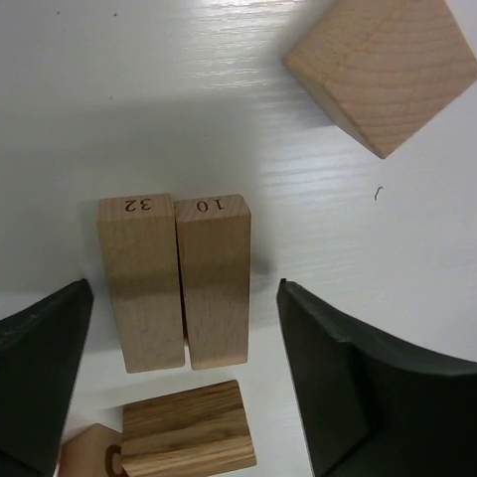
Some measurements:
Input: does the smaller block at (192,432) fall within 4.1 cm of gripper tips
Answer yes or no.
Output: no
